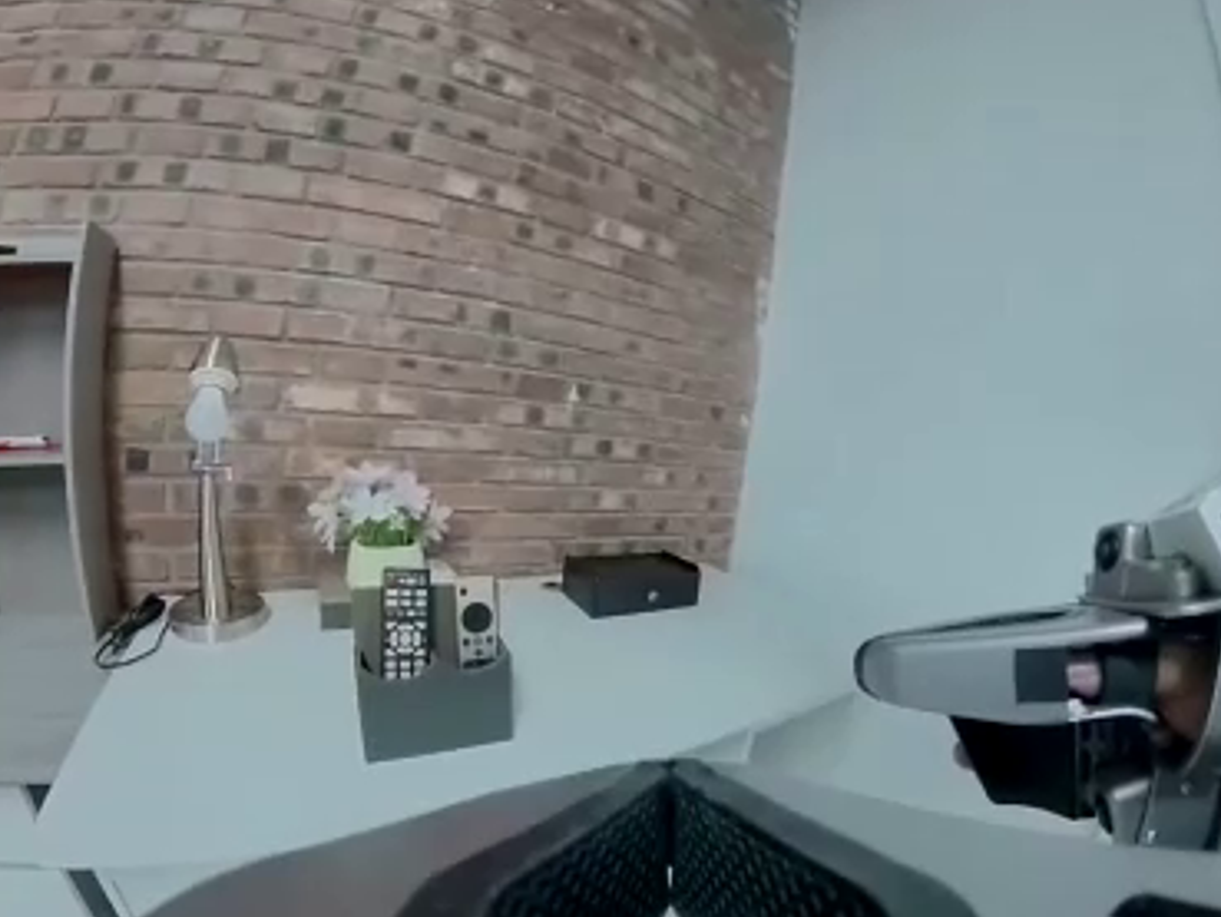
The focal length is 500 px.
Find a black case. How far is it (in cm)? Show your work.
Location: (643, 584)
Edges: (564, 588), (699, 580)
Span in the image = √((699 − 564)² + (588 − 580)²) = 135 px
True span ≈ 26.9 cm
Depth = focal length × true span ÷ span in the image = 500 × 26.9 ÷ 135 = 99.6 cm
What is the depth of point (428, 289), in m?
0.80
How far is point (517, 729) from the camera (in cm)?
55.2
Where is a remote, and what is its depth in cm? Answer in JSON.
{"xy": [408, 587], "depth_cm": 47.9}
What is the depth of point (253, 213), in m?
0.60
